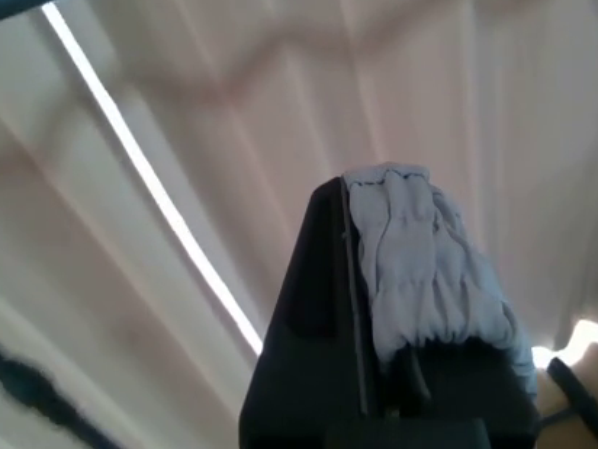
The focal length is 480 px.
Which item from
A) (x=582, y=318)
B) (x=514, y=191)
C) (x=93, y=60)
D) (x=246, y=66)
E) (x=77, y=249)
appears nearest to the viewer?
(x=93, y=60)

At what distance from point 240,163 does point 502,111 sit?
0.386 m

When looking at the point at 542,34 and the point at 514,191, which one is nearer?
the point at 542,34

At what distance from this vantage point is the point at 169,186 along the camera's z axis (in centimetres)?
53.9

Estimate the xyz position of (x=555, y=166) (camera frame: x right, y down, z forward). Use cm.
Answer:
(41.8, -9.5, 75.0)

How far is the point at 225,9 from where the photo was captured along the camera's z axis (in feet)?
1.568

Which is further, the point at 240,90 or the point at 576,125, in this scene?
the point at 576,125

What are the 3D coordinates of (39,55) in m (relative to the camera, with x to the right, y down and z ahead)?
(-0.231, -0.151, 0.432)

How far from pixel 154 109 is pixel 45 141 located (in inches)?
5.10

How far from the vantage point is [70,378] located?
69.8cm

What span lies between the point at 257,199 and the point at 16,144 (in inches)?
11.31

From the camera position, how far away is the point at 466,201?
2.318 ft

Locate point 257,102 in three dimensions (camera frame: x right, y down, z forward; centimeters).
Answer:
(-4.8, -14.2, 55.3)

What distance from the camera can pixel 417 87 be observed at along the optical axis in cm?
58.5

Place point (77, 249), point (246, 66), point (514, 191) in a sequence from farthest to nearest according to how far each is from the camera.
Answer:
point (514, 191)
point (77, 249)
point (246, 66)

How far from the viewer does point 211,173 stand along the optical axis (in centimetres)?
57.6

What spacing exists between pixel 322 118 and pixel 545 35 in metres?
0.330

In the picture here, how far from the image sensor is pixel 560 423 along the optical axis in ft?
3.386

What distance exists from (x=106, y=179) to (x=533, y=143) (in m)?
0.608

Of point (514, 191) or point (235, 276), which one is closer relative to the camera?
point (235, 276)

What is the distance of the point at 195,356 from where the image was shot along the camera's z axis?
32.90 inches

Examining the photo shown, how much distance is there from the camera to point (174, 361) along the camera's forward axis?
0.824 m

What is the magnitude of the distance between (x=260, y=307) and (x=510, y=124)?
0.461 metres
